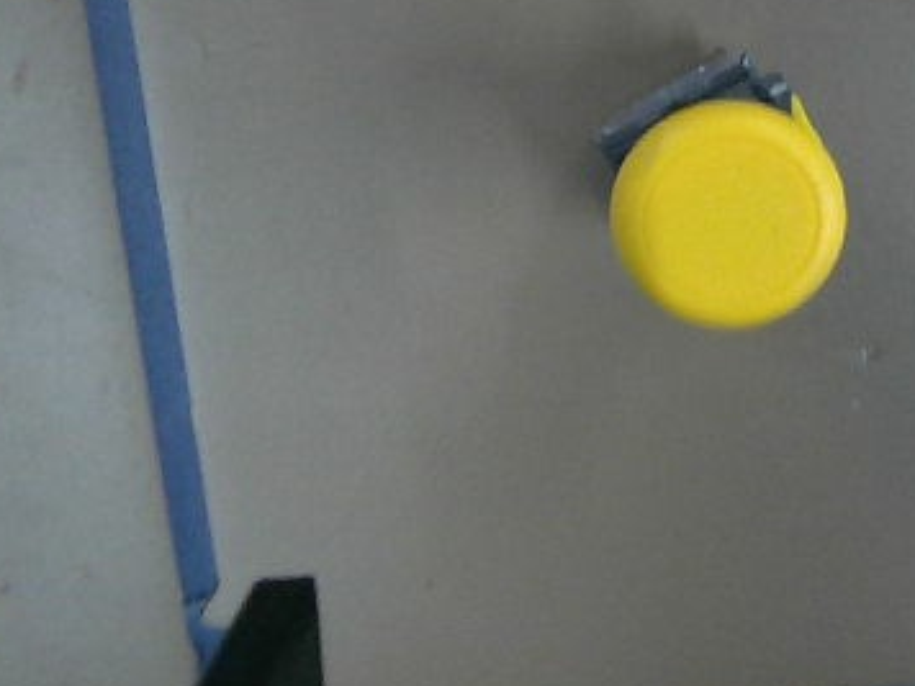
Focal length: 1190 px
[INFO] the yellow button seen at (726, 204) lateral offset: right 1 cm
